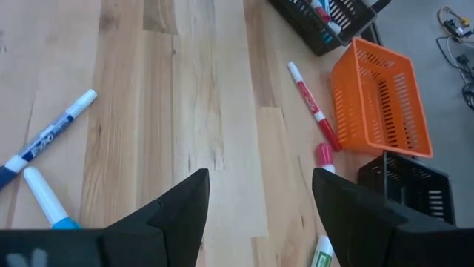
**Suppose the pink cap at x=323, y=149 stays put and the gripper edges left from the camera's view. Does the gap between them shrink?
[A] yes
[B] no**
[B] no

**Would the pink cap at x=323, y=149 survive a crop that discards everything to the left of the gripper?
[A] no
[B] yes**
[B] yes

